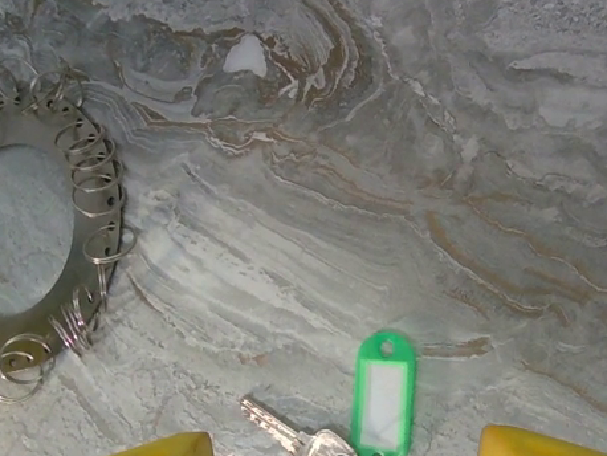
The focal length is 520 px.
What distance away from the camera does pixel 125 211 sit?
0.243 m

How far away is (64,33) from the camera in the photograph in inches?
10.79

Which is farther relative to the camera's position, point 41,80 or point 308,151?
point 41,80

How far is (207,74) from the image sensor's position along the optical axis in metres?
0.235

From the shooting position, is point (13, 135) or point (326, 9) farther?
point (13, 135)

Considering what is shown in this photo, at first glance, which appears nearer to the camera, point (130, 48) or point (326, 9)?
point (326, 9)

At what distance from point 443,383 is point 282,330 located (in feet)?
0.212

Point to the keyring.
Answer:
(15, 232)

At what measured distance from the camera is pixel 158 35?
249 millimetres

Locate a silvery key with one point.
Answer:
[310, 447]

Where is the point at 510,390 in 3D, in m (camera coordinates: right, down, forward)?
(0.070, 0.055, 0.167)

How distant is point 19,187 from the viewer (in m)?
0.271

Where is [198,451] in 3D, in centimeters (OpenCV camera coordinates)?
(-1.7, 3.7, 8.5)

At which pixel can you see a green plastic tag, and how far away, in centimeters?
(379, 398), 18.2 centimeters

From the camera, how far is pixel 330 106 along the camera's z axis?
0.209 m

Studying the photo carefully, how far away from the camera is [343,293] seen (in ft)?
0.641

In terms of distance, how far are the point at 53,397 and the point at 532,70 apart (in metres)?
0.246

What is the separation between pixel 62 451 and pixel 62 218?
10.8cm

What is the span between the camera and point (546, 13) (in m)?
0.181

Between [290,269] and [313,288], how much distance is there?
1.2cm
